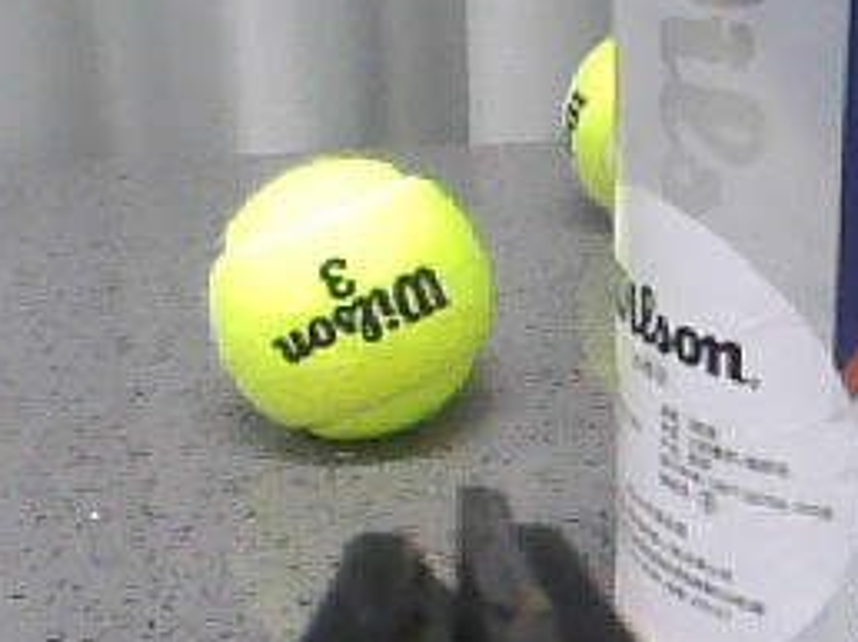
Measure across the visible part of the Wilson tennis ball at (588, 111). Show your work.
True size ≈ 4.5 cm
Edges: (588, 54), (588, 191)
Size in pixels = 191 − 54 = 137 px
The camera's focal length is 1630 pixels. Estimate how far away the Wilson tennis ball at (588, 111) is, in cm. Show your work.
Distance from the camera = focal length × true size ÷ size in pixels = 1630 × 4.5 ÷ 137 = 53.5 cm
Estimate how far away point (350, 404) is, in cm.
37.2
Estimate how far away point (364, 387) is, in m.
0.37
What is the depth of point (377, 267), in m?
0.37
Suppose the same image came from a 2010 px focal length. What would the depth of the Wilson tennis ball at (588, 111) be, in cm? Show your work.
Distance from the camera = focal length × true size ÷ size in pixels = 2010 × 4.5 ÷ 137 = 66.0 cm
